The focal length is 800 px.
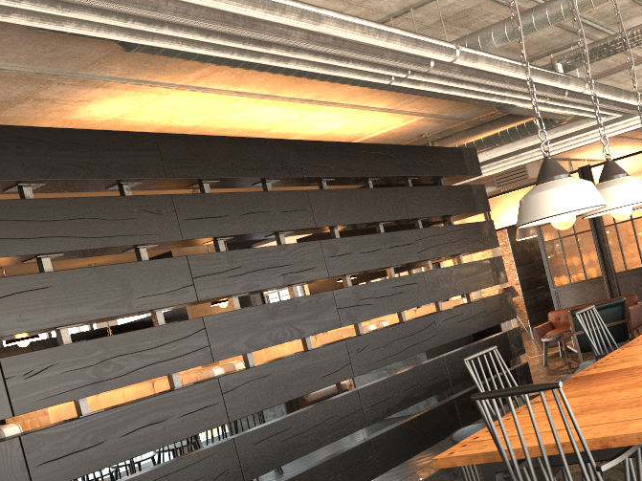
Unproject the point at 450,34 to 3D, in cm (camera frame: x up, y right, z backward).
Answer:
(143, 89, -559)

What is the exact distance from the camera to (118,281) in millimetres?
4868

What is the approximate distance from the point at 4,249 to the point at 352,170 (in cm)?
289

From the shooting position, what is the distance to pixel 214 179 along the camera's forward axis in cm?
562

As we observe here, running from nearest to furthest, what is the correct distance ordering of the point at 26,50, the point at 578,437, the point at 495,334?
the point at 578,437, the point at 26,50, the point at 495,334

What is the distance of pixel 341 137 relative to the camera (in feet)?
26.9

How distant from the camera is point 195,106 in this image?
6.23m

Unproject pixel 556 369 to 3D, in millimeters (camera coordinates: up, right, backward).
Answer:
(-1677, 3020, -9957)

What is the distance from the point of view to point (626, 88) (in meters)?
8.55

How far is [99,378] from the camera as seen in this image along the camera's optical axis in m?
4.63

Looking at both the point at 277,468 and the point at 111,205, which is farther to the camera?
the point at 277,468

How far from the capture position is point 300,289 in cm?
1764

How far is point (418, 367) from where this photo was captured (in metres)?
6.68

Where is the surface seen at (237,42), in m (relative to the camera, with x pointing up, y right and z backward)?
(0.91, -0.35, -3.95)

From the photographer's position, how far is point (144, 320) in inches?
450

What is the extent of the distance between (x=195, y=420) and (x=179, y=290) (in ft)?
2.57

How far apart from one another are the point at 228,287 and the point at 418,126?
146 inches

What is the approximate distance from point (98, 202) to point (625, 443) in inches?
134

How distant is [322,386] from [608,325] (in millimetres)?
4479

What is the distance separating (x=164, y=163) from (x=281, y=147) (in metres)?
1.06

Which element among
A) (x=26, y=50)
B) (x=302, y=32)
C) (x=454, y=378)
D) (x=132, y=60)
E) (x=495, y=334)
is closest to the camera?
(x=302, y=32)

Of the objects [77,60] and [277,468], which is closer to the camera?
[77,60]
